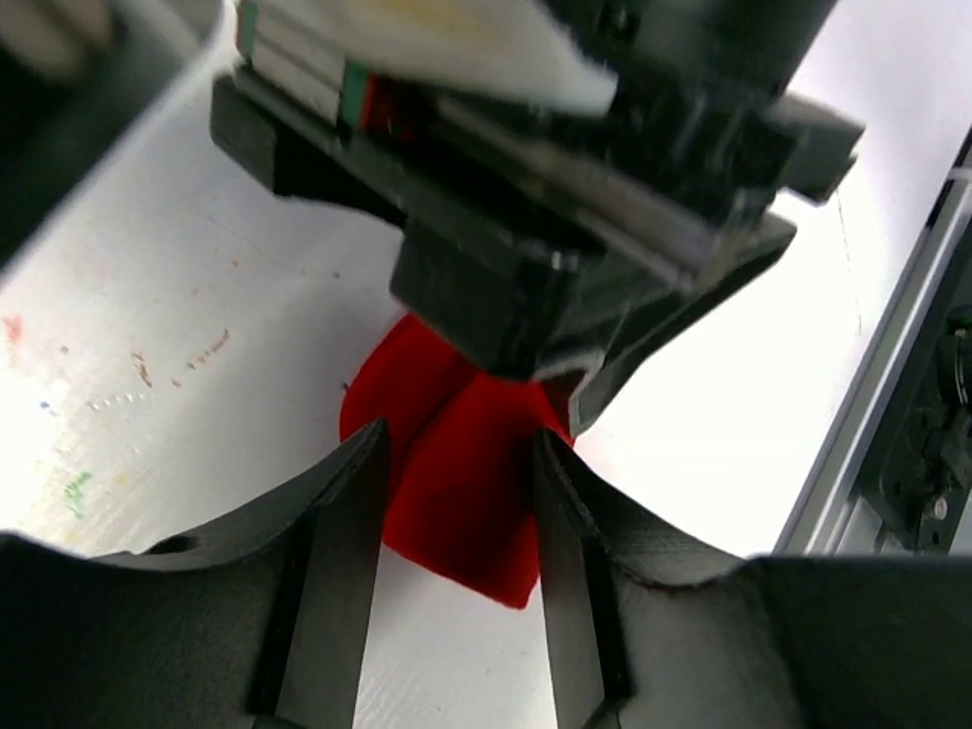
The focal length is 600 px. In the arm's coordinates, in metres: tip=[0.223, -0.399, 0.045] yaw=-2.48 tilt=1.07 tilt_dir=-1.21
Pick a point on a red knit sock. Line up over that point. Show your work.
Red knit sock: at (463, 424)
Spot straight below the gripper: (457, 438)
Gap right in the image ≈ 0.003 m
Gap up in the image ≈ 0.004 m
Image right, in the arm's axes = (cos(yaw), sin(yaw)) = (cos(-2.48), sin(-2.48)) = (-0.789, -0.614)
Image up, in the arm's axes = (-sin(yaw), cos(yaw)) = (0.614, -0.789)
Move = gap right × image right + gap up × image up = 0.003 × (-0.789, -0.614) + 0.004 × (0.614, -0.789) = (0.000, -0.005) m
New position = tip + move = (0.223, -0.399) + (0.000, -0.005) = (0.223, -0.404) m
Distance to move = √(0.000² + (-0.005)²) = 0.005 m
Lined up before moving (within 0.02 m)? 0.005 < 0.02, so yes
